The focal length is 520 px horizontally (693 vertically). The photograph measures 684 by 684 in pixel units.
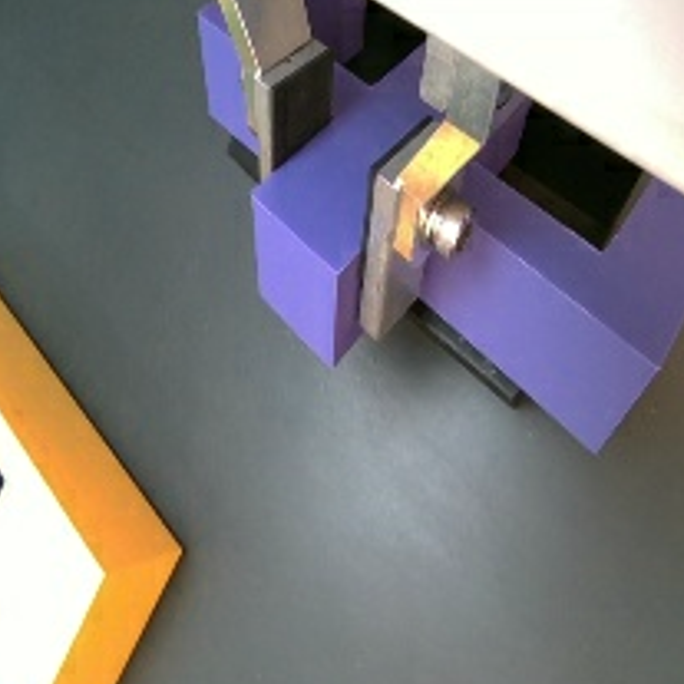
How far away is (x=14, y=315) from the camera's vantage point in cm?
28.5

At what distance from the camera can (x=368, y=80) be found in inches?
8.50

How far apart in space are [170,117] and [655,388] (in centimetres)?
23.4

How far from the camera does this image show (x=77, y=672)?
198 millimetres

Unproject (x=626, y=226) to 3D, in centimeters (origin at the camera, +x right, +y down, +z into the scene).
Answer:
(8.2, -2.5, 15.6)

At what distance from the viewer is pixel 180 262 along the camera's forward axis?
252mm

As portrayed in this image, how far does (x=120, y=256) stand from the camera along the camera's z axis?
265 mm

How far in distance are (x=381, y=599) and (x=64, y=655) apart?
0.123m

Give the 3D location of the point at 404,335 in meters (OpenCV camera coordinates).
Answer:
(0.025, -0.002, 0.214)

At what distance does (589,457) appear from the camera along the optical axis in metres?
0.189

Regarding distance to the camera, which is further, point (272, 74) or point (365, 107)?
point (365, 107)

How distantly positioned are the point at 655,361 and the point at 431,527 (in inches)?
3.79

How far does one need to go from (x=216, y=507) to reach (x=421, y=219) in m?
0.152

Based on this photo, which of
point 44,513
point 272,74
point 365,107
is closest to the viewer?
point 272,74

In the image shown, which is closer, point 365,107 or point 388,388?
point 365,107

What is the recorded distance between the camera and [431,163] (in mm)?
126

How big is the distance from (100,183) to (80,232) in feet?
0.076

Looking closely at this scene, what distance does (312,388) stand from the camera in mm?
224

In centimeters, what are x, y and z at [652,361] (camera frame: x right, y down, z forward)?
(7.7, 0.4, 13.3)

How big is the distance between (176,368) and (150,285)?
37mm

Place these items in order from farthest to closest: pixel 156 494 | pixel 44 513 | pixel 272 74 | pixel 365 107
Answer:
pixel 156 494
pixel 44 513
pixel 365 107
pixel 272 74

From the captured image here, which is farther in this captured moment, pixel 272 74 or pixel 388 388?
pixel 388 388

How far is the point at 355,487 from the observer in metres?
0.214
